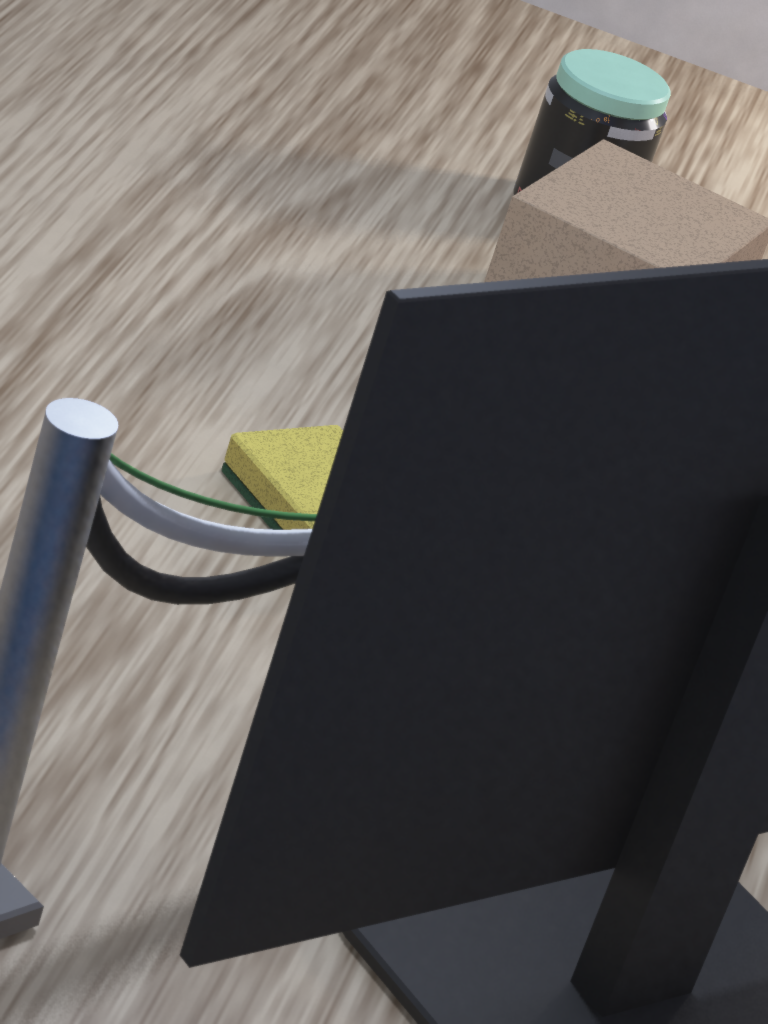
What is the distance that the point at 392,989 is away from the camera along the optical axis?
140.8cm

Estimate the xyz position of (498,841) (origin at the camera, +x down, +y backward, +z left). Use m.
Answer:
(0.141, -1.342, -0.049)

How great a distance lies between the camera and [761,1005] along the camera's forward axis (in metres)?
1.462

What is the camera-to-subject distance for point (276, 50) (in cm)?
227.0

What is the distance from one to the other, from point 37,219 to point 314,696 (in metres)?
0.800

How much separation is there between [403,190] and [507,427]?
963 millimetres

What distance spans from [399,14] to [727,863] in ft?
3.712

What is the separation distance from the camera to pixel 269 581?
139.5 cm

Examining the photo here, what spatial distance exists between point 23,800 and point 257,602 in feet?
0.774

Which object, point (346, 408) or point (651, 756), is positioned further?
point (346, 408)

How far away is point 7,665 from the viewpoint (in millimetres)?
1297

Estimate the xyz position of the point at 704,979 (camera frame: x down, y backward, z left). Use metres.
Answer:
(0.219, -1.467, -0.150)

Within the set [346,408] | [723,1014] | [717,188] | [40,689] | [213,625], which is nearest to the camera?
[40,689]

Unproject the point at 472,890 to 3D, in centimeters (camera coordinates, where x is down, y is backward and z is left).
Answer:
(16.3, -135.3, -3.8)

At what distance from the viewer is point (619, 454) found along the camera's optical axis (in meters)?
1.234

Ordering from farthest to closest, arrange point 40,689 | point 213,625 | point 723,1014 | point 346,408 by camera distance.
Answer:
1. point 346,408
2. point 213,625
3. point 723,1014
4. point 40,689

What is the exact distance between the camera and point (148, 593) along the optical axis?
1.338 metres

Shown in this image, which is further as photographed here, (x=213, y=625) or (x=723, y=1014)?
(x=213, y=625)

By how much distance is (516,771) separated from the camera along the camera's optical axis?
1.320m

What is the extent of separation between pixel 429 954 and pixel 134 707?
212mm

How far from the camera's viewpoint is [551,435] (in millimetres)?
1203

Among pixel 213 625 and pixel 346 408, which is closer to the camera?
pixel 213 625

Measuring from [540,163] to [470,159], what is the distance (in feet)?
0.302
